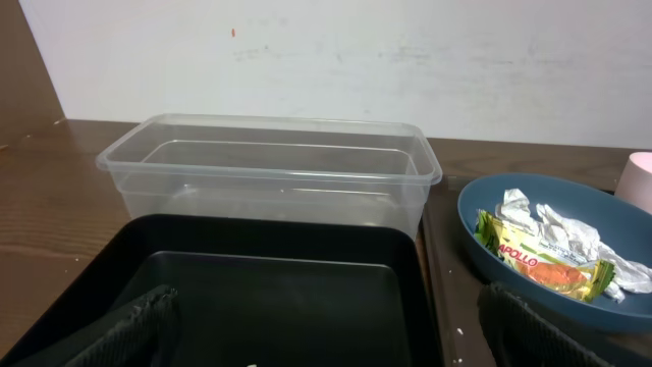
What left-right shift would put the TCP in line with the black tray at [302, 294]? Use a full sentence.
To be in line with the black tray, the fingertips should slide 2.3 cm to the left.
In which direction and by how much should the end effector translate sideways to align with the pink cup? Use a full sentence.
Measured sideways from the fingers, the position of the pink cup is 32.6 cm to the right.
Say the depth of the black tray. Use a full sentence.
The camera sees the black tray at a depth of 29.5 cm.
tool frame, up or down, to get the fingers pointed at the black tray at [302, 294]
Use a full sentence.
To aim directly at the black tray at [302, 294], the end effector must shift, in its own frame, down.
